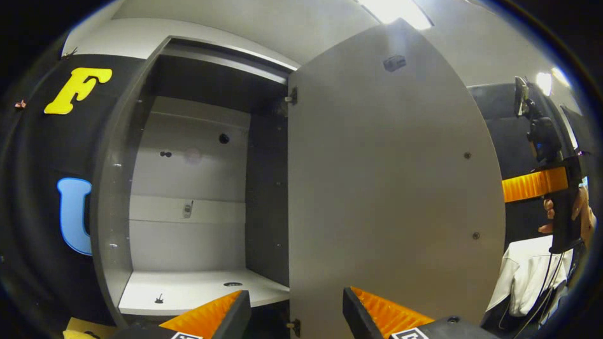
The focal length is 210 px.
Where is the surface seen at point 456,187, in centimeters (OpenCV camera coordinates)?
(17.1, 1.5, 17.7)

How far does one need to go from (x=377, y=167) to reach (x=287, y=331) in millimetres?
440

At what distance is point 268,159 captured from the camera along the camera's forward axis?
1.736 feet

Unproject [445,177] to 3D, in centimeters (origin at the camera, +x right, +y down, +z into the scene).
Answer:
(16.3, 0.4, 18.9)

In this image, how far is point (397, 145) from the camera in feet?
0.808

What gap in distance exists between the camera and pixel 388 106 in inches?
10.41

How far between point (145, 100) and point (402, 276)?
24.64 inches

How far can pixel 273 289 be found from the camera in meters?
0.363

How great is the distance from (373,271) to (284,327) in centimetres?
30.1

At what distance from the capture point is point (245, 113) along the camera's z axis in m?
0.713

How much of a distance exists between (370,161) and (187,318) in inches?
11.12

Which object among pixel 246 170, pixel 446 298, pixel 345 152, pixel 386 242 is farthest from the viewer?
pixel 246 170

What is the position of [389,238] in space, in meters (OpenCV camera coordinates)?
(0.113, 0.096, 0.227)

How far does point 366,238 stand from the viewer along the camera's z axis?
0.832 ft

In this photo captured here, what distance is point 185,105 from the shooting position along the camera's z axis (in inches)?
22.85

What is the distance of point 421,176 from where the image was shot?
0.699ft

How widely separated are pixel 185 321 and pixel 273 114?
0.557 meters

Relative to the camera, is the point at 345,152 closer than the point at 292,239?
Yes

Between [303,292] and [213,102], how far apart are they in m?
0.675

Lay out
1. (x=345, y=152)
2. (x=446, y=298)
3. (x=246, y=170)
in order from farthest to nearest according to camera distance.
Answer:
(x=246, y=170) > (x=345, y=152) > (x=446, y=298)

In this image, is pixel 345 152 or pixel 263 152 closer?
pixel 345 152

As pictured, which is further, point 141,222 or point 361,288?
point 141,222

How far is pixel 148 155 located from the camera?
47.1 cm
